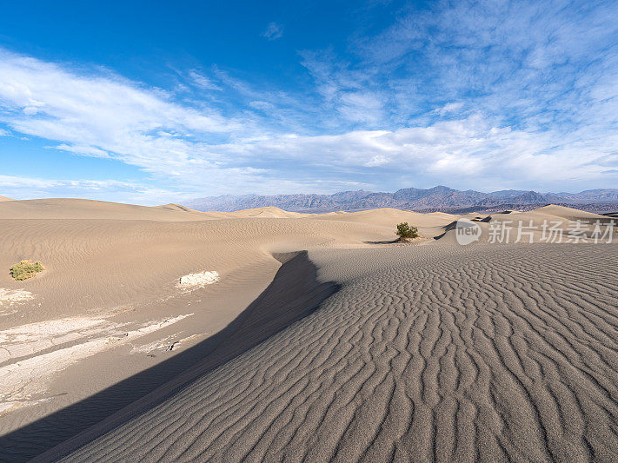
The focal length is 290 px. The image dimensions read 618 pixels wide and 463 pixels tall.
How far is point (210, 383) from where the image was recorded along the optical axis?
11.4ft

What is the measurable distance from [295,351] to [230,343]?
2.74 m

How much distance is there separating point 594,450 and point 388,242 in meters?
21.1

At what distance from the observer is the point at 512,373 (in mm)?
2685

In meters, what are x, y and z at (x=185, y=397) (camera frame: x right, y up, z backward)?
(-1.43, -1.93, -3.27)

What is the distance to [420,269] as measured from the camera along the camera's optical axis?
336 inches

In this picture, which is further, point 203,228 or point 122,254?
point 203,228

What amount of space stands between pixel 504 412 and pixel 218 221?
24.6m

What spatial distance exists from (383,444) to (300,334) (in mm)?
2511

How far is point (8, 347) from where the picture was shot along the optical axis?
6.87m

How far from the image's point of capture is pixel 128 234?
18.2m

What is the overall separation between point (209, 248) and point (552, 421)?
1654 centimetres

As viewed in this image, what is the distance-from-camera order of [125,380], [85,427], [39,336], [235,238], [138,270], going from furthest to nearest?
[235,238], [138,270], [39,336], [125,380], [85,427]

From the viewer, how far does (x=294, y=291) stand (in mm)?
9213

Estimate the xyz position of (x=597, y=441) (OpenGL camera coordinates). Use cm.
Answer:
(182, -133, -185)

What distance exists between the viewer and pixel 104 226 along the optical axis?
19.5 m

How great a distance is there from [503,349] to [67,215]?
4276 cm

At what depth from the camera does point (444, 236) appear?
879 inches

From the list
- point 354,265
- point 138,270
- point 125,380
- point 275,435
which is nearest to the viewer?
point 275,435

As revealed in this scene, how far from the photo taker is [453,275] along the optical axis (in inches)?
282

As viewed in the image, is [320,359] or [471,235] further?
[471,235]

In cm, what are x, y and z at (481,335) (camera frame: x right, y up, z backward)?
(213, -130, -359)

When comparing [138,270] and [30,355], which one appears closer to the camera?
[30,355]
